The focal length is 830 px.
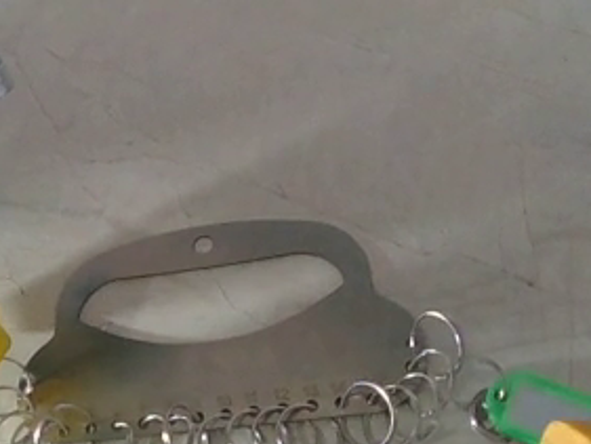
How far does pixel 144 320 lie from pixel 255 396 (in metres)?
0.053

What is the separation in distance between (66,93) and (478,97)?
18.5cm

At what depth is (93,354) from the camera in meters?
0.316

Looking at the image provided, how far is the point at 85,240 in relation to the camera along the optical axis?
1.121ft

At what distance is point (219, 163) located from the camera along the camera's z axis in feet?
1.153

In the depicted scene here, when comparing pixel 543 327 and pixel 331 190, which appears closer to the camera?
pixel 543 327

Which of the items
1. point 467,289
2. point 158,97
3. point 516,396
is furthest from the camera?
point 158,97

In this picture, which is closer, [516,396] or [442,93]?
[516,396]

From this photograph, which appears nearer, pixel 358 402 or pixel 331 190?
pixel 358 402

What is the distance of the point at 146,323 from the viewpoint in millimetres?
321

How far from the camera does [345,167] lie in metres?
0.343

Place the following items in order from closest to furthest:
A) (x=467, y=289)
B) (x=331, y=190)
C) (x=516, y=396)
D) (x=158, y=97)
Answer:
(x=516, y=396), (x=467, y=289), (x=331, y=190), (x=158, y=97)

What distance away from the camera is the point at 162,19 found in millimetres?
397

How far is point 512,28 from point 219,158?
5.29 inches

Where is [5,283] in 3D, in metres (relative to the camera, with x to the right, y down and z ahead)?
(-0.122, 0.026, 0.337)

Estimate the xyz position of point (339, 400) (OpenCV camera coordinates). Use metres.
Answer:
(0.014, 0.061, 0.298)

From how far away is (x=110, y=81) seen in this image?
1.257 ft

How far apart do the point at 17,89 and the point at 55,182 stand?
0.064 meters

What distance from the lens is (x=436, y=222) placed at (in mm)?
326

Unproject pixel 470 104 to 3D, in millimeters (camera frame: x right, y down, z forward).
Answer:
(69, -48, 349)

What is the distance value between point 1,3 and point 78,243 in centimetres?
16.5

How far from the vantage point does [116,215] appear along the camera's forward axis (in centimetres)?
34.6
